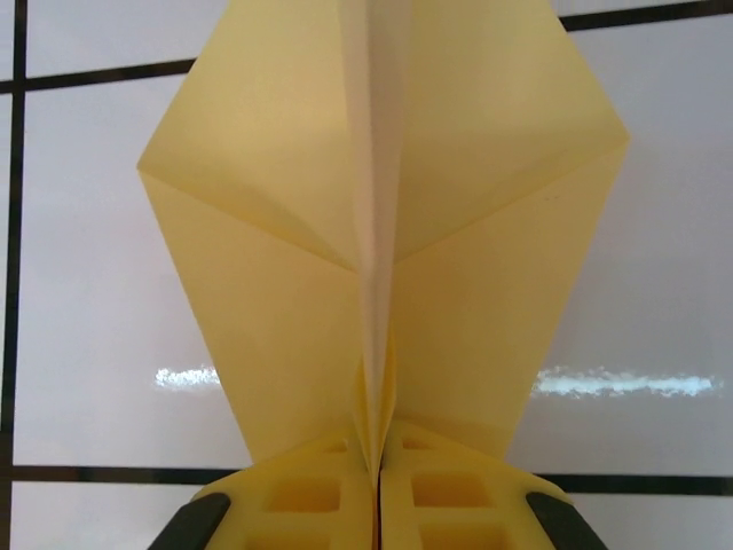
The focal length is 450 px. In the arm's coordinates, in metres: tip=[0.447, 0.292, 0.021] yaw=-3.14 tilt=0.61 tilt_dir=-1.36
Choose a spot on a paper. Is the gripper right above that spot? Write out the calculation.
Paper: pixel (378, 177)
Where the gripper would land: (380, 440)
Gap right in the picture ≈ 0.001 m
Gap up in the picture ≈ 0.059 m
Picture right, in the arm's axes = (cos(yaw), sin(yaw)) = (cos(-3.14), sin(-3.14)) = (-1.000, -0.002)
Picture up, in the arm's axes = (-sin(yaw), cos(yaw)) = (0.002, -1.000)
Move = gap right × picture right + gap up × picture up = 0.001 × (-1.000, -0.002) + 0.059 × (0.002, -1.000) = (-0.001, -0.059) m
Target = tip + move = (0.447, 0.292) + (-0.001, -0.059) = (0.446, 0.233) m
Length of the move = √((-0.001)² + (-0.059)²) = 0.059 m
Lined up (within 0.02 m)? 0.059 ≥ 0.02, so no
